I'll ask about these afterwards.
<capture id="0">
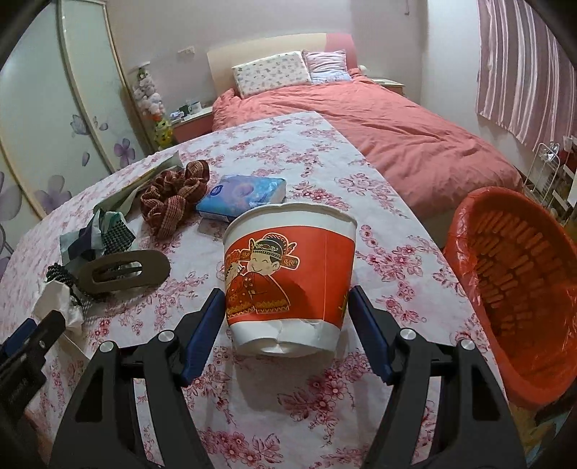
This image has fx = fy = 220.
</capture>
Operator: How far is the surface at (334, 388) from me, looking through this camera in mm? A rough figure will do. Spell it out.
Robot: ninety-eight millimetres
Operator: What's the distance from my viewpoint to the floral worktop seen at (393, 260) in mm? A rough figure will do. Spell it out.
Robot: one hundred forty-eight millimetres
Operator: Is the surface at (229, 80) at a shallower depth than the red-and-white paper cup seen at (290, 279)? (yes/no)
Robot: no
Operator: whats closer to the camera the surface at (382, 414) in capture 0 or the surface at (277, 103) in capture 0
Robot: the surface at (382, 414) in capture 0
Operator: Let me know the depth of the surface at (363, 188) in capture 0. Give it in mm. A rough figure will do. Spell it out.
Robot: two hundred five millimetres
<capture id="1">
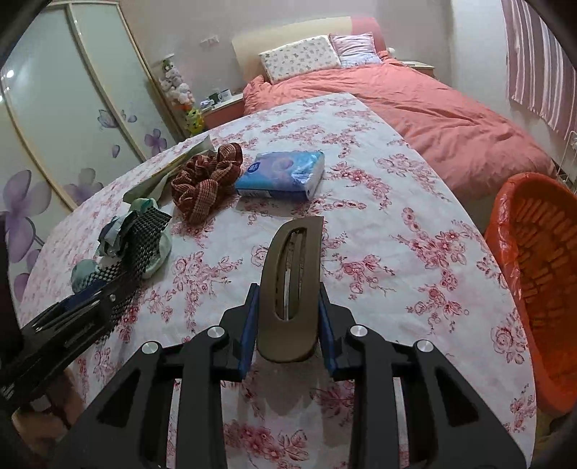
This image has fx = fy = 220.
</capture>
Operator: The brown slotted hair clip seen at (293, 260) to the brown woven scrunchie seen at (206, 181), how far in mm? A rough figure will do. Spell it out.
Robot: one hundred twenty-eight millimetres
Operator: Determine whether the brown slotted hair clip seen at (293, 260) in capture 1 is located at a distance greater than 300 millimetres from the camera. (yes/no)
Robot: no
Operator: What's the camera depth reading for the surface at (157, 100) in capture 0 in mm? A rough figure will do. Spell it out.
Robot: one thousand five hundred one millimetres
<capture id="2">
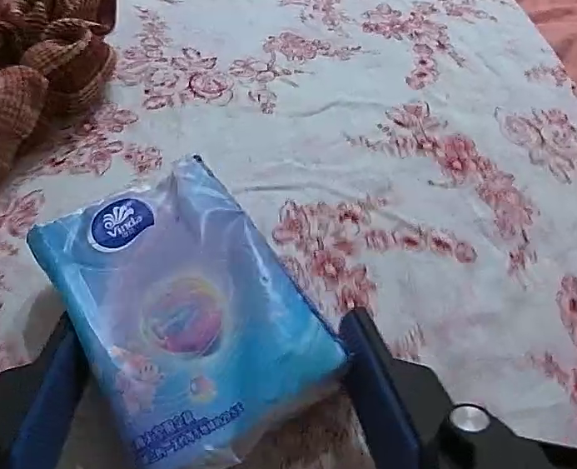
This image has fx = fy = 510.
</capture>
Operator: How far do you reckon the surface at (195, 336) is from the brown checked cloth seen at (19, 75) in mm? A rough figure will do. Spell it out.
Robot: one hundred seven millimetres
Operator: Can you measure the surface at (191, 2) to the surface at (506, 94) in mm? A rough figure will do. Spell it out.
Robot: one hundred forty-four millimetres
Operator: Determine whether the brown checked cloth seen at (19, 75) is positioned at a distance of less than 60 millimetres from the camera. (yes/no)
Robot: no
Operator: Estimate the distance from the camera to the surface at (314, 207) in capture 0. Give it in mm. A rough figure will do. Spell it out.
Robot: one hundred eighteen millimetres
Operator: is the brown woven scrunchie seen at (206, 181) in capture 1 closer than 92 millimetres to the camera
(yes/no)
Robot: no
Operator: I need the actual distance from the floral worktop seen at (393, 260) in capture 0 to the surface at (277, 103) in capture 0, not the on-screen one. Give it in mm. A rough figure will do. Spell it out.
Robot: one thousand five hundred twenty-four millimetres
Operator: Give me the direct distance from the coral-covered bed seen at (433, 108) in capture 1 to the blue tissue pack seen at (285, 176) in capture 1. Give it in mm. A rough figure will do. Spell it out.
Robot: one thousand thirty-one millimetres
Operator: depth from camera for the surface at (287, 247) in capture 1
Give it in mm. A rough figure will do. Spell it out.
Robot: one hundred thirty-two millimetres
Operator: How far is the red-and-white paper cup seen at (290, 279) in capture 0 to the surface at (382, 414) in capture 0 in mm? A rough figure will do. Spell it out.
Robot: ninety-two millimetres
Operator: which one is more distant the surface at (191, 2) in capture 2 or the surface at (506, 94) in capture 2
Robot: the surface at (191, 2) in capture 2
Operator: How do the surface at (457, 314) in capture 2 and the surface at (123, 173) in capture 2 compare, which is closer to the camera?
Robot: the surface at (457, 314) in capture 2
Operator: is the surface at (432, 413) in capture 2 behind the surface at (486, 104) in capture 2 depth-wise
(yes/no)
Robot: no
